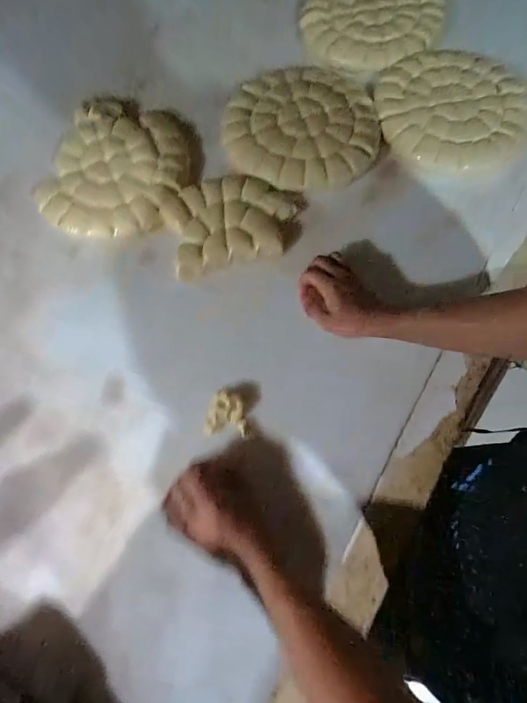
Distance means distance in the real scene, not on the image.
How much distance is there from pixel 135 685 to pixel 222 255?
0.54 m

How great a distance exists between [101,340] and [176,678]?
42.2 cm

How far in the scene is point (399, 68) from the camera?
71.4cm

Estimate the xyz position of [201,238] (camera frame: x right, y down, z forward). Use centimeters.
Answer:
(-9.4, -17.1, 60.5)

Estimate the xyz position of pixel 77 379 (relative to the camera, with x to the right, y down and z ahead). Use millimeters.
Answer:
(-257, 38, 552)

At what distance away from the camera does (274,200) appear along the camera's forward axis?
63.1 cm

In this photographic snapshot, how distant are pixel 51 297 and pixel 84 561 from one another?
1.185ft

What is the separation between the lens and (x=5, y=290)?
59.7 centimetres

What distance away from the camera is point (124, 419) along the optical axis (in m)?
0.54

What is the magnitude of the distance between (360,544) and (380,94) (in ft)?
2.34

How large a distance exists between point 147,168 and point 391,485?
0.59m

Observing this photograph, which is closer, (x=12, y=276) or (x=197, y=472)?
(x=197, y=472)

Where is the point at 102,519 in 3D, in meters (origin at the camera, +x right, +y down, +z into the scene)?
(-0.198, 0.206, 0.491)

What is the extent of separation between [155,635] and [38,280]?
50.2 cm

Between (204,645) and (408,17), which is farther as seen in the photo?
(408,17)

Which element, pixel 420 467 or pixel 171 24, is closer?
pixel 420 467

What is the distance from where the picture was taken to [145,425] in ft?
1.77

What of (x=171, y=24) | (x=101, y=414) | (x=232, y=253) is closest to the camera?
(x=101, y=414)

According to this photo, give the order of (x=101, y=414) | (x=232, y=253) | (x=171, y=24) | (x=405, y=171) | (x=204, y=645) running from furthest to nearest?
1. (x=171, y=24)
2. (x=405, y=171)
3. (x=232, y=253)
4. (x=101, y=414)
5. (x=204, y=645)

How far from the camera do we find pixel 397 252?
2.447ft

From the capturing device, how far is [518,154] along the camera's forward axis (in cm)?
67.0

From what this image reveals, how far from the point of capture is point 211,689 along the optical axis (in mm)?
446

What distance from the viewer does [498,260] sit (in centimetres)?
71.8
